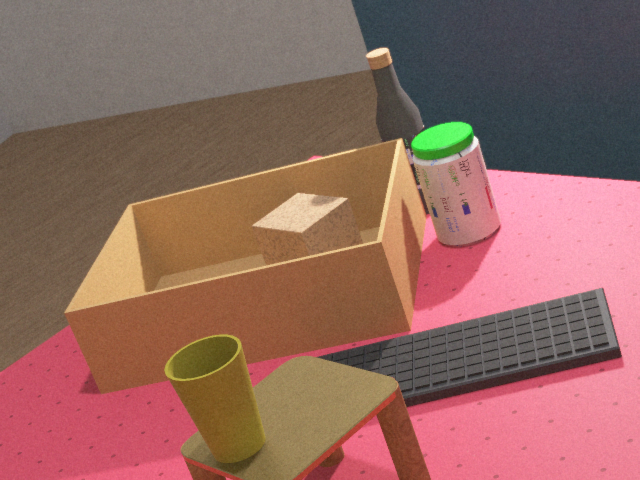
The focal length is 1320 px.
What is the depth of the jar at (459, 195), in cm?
167.7
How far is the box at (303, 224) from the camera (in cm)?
173.3
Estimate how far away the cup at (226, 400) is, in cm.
118.3
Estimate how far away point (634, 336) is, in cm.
137.3
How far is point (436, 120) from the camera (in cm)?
217.8
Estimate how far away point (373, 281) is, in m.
1.507
